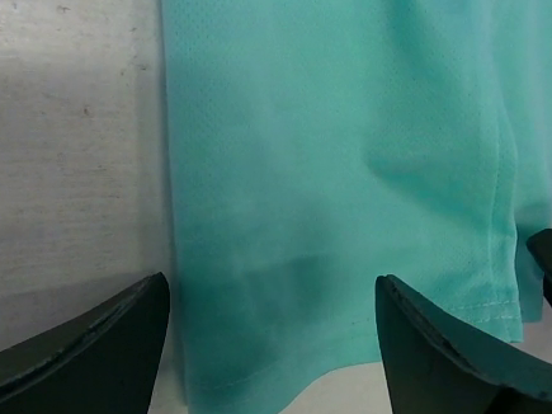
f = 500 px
- the cloth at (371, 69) along-axis distance ahead of gripper: 6.8cm
- the cloth sideways correction: right: 3.2cm
